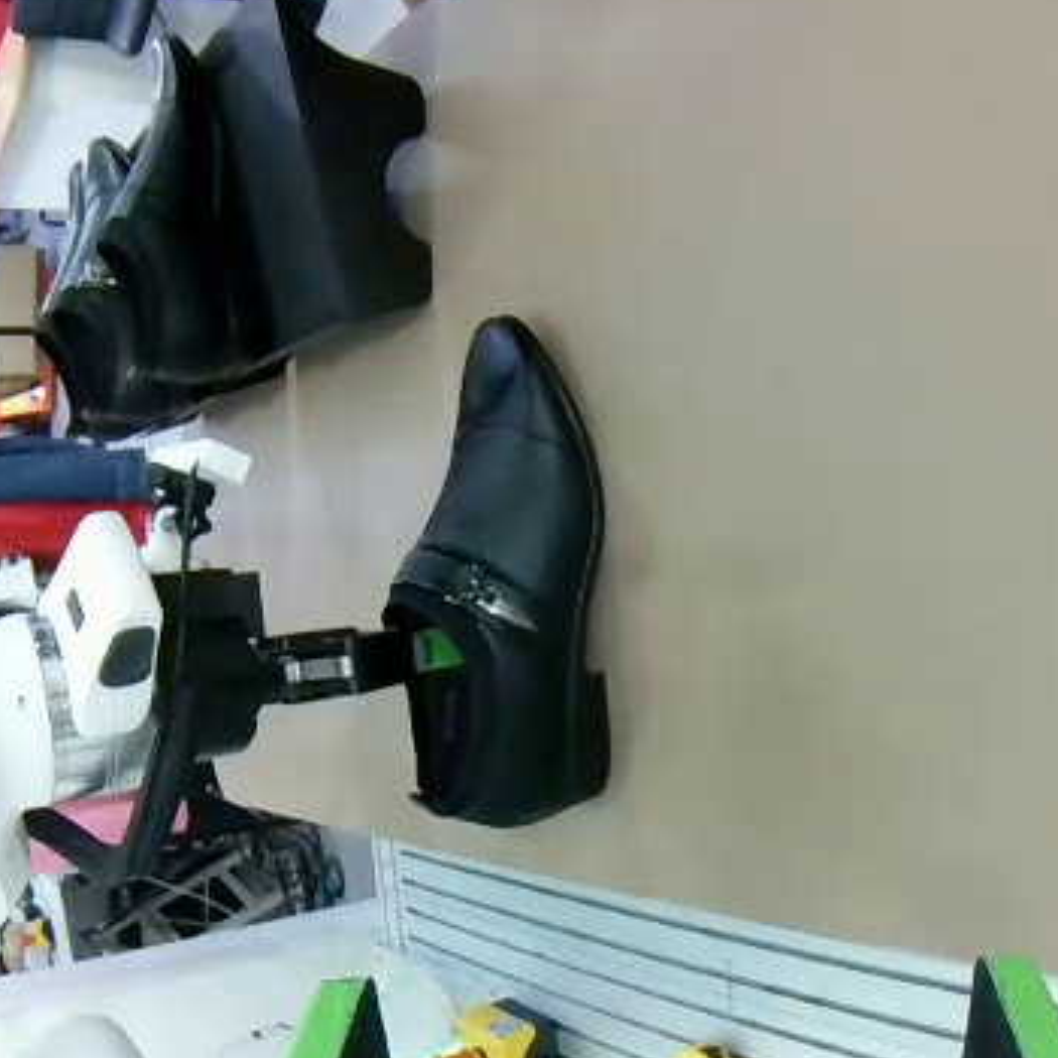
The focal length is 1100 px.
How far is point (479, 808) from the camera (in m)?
0.564
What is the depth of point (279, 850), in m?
3.349
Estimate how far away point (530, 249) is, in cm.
59.3
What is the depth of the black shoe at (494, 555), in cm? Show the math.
Real span ≈ 27.6 cm
Edge pixels: (488, 322), (501, 826)
Span in pixels = √((501 - 488)² + (826 - 322)²) = 504 px
Distance from the camera = focal length · real span / span in pixels = 1100 · 27.6 / 504 = 60.2 cm
